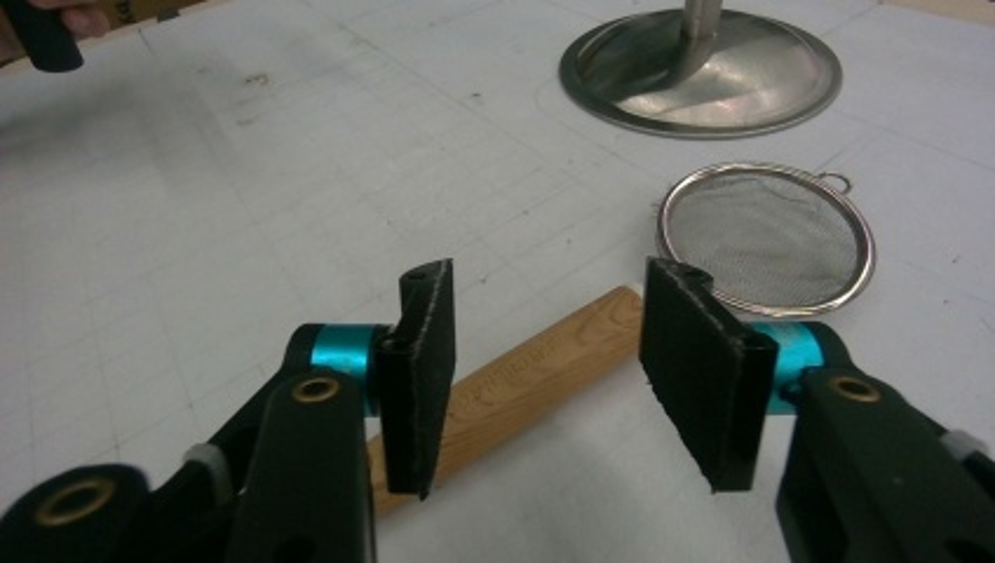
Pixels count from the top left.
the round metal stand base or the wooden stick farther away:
the round metal stand base
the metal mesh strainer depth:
19.2 cm
